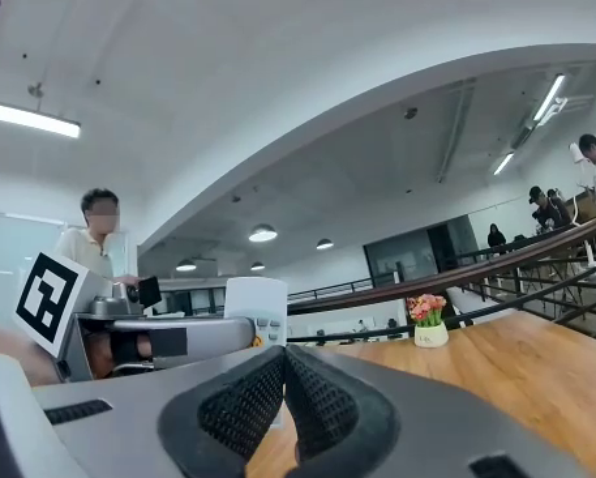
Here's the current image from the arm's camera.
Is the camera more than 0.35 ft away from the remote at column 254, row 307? Yes.
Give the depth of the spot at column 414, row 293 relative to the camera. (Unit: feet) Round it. 3 ft.
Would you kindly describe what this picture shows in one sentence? A wide-angle view from a gripper shows a white remote-like device with buttons and a pot of pink flowers on a wooden table, with a person holding another gripper device on the left and more people in the background of a large indoor space.
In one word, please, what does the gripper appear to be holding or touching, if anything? Remote
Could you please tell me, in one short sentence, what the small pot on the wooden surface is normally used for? It is normally used for holding flowers or a plant as decoration.
